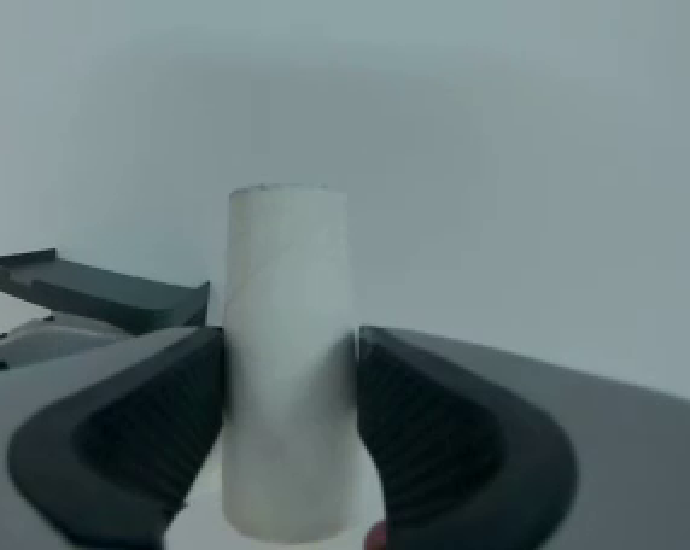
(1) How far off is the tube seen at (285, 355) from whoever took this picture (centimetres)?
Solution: About 10.9 cm
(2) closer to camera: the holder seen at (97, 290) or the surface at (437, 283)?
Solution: The holder seen at (97, 290)
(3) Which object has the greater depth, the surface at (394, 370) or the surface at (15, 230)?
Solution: The surface at (15, 230)
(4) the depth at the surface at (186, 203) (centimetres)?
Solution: About 30.1 cm
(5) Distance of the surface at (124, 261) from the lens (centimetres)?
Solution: About 30.9 cm
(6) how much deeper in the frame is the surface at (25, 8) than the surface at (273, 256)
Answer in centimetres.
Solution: About 14.0 cm
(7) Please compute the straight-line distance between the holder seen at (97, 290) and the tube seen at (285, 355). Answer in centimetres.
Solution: About 20.4 cm
